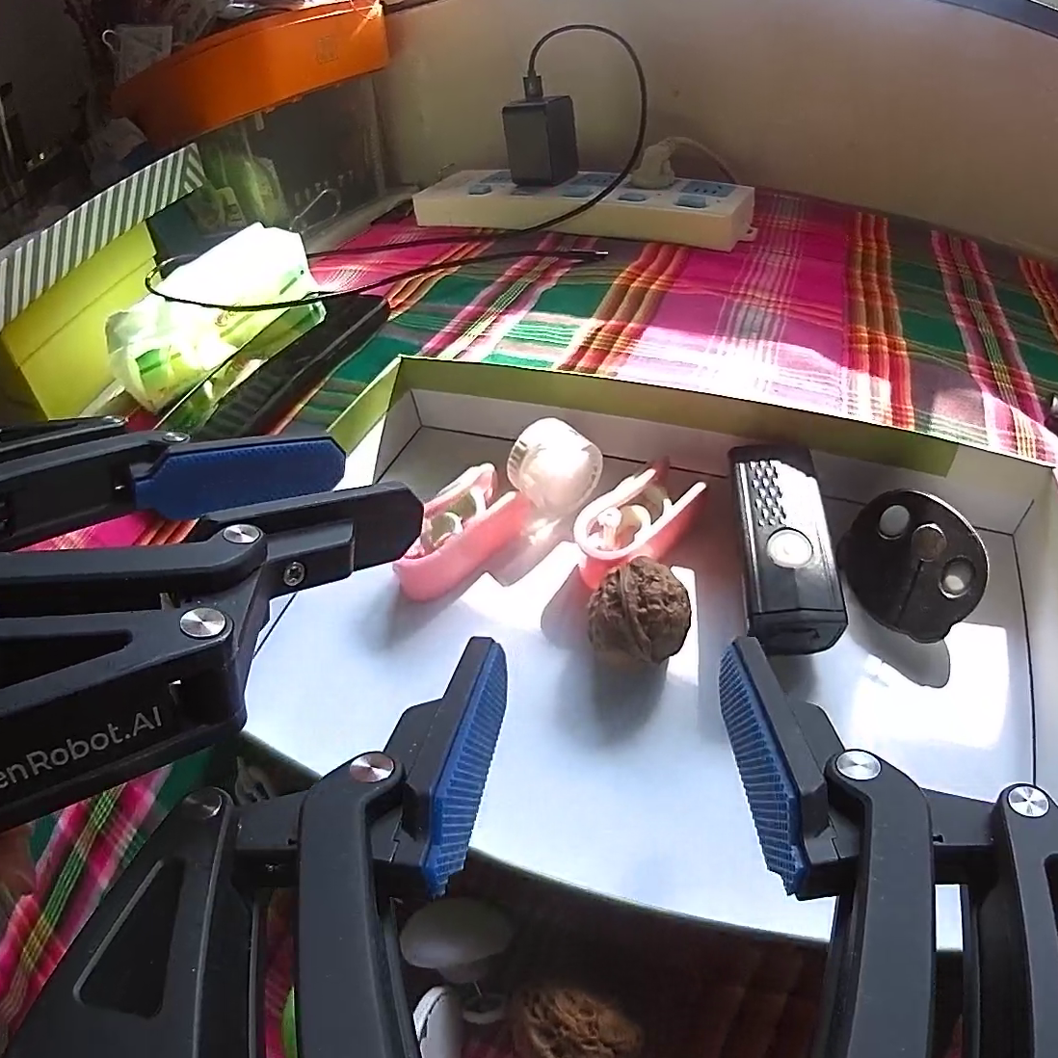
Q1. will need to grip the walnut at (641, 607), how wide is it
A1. 2.6 cm

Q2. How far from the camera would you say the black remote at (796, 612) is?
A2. 14.4 cm

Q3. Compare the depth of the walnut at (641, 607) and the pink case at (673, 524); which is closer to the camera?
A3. the walnut

